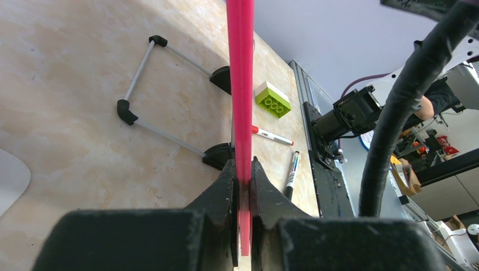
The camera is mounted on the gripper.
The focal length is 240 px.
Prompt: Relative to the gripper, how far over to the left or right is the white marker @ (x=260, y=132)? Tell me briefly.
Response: Roughly 0.025 metres to the right.

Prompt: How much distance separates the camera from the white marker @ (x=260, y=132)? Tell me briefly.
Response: Close to 0.384 metres.

